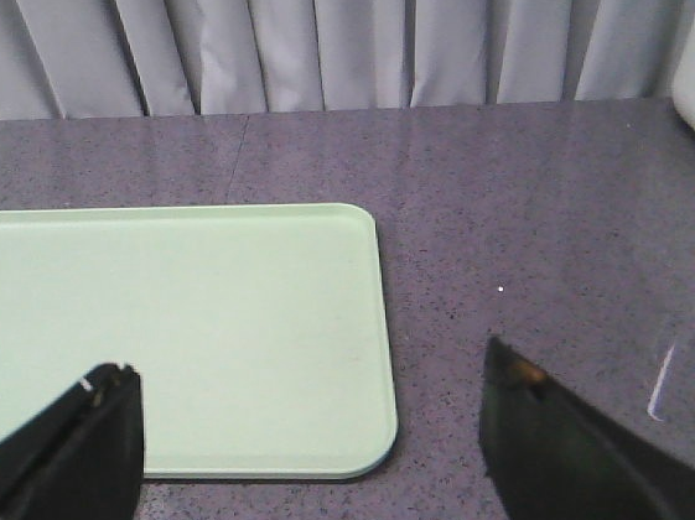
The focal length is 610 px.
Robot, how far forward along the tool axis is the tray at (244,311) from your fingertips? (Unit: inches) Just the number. 11.7
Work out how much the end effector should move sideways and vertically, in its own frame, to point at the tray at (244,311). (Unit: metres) left 0.041, down 0.136
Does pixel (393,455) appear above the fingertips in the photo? no
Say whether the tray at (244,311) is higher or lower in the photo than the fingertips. higher
